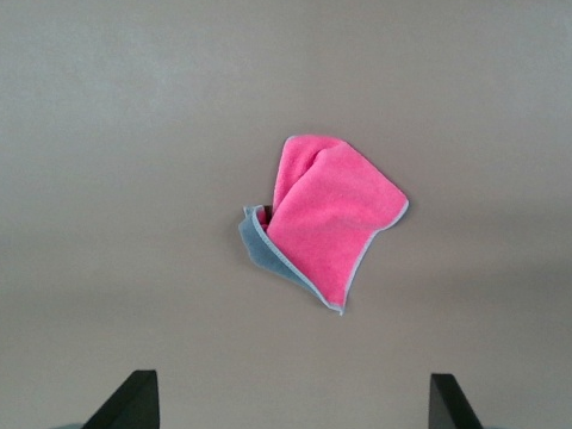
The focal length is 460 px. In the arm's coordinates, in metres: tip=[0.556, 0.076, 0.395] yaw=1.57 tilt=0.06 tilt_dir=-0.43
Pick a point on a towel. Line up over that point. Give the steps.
Towel: pixel (333, 200)
Going straight down, the gripper lands at: (325, 210)
Gap right in the picture ≈ 0.009 m
Gap up in the picture ≈ 0.011 m
Picture right, in the arm's axes = (cos(yaw), sin(yaw)) = (cos(1.57), sin(1.57)) = (0.001, 1.000)
Picture up, in the arm's axes = (-sin(yaw), cos(yaw)) = (-1.000, 0.001)
Move = gap right * picture right + gap up * picture up = 0.009 * (0.001, 1.000) + 0.011 * (-1.000, 0.001) = (-0.011, 0.009) m
Goal = tip + move = (0.556, 0.076) + (-0.011, 0.009) = (0.545, 0.085) m
Length of the move = sqrt((-0.011)^2 + 0.009^2) = 0.014 m
Lined up already (within 0.02 m)? 0.014 < 0.02, so yes
